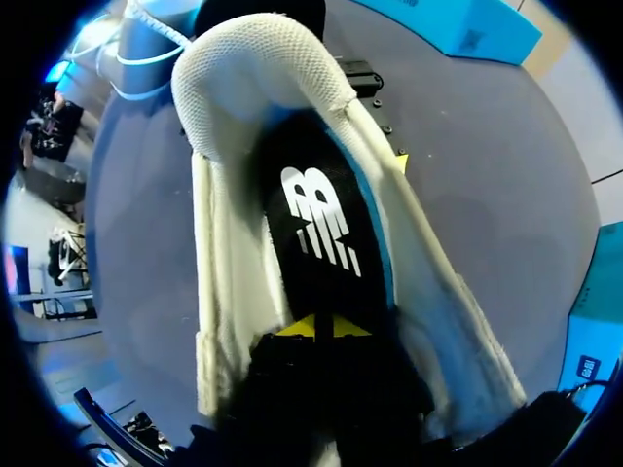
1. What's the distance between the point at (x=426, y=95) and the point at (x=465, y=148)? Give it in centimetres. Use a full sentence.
The 3D distance between the point at (x=426, y=95) and the point at (x=465, y=148) comes to 6.6 centimetres.
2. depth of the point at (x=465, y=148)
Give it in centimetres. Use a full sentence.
The point at (x=465, y=148) has a depth from the camera of 14.1 centimetres.
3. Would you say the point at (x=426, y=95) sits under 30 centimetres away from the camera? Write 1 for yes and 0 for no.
1
